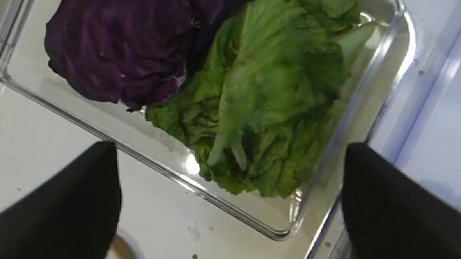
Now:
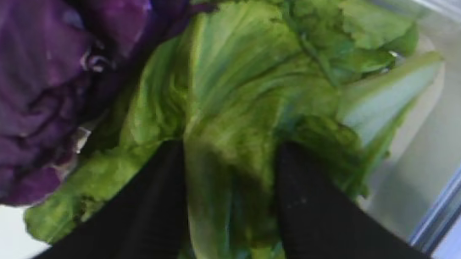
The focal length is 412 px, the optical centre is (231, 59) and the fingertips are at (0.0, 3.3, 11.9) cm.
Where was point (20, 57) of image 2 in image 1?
[163, 20]
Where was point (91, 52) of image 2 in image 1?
[195, 19]
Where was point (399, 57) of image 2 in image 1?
[353, 23]
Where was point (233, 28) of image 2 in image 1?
[265, 7]
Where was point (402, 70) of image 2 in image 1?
[356, 28]
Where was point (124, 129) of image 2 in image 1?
[205, 67]
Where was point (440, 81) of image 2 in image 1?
[375, 35]
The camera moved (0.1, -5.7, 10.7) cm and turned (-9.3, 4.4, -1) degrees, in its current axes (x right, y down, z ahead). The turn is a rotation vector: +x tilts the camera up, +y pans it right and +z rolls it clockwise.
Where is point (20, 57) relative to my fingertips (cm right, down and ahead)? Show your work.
Same point in image 1: (163, 20)
Lens distortion: small
With the camera's turn undone = (163, 20) rotated by (9.3, -4.4, 1) degrees = (129, -52)
Parallax in x = 129 - 20 = 109 px
Pixels from centre = 129 - 231 = -102 px
Depth = (focal length · move right - pixels from centre · move ahead) / parallax = (412 · 0.1 - (-102) · 10.7) / 109 = (41.2 - (-1091.4)) / 109 = 1132.6 / 109 = 10.4 cm
Right of the camera = (x - centre x) · depth / focal length = (20 - 231) · 10.4 / 412 = -5.3 cm
Down from the camera = (y - centre y) · depth / focal length = (57 - 59) · 10.4 / 412 = -0.1 cm
Offset = (right, down, depth) - fingertips = (-5.3, -0.1, 10.4) - (0.0, 3.3, 11.9) = (-5.3, -3.4, -1.5) cm
Would the fingertips close on that exact spot? no
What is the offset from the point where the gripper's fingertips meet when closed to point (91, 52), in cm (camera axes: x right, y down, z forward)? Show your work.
Same point in image 1: (195, 19)
Lens distortion: small
With the camera's turn undone = (195, 19) rotated by (9.3, -4.4, 1) degrees = (163, -52)
Parallax in y = -52 - 52 = -104 px
Pixels from centre = -52 - 59 = -111 px
Depth = (focal length · move down - pixels from centre · move ahead) / parallax = (412 · (-5.7) - (-111) · 10.7) / (-104) = (-2348.4 - (-1187.7)) / (-104) = -1160.7 / (-104) = 11.2 cm
Right of the camera = (x - centre x) · depth / focal length = (91 - 231) · 11.2 / 412 = -3.8 cm
Down from the camera = (y - centre y) · depth / focal length = (52 - 59) · 11.2 / 412 = -0.2 cm
Offset = (right, down, depth) - fingertips = (-3.8, -0.2, 11.2) - (0.0, 3.3, 11.9) = (-3.8, -3.5, -0.7) cm
Would the fingertips close on that exact spot? no
